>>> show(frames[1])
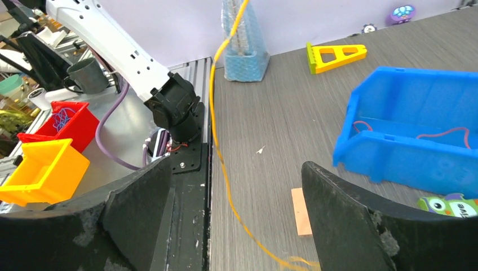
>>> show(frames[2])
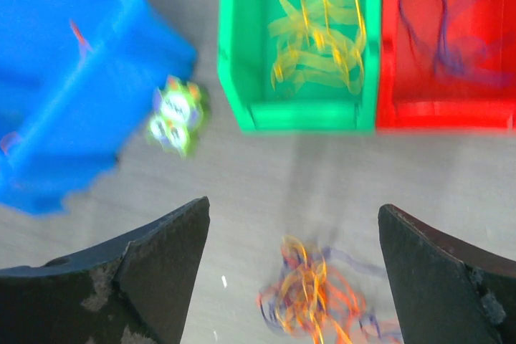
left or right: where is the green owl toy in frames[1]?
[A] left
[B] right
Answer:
B
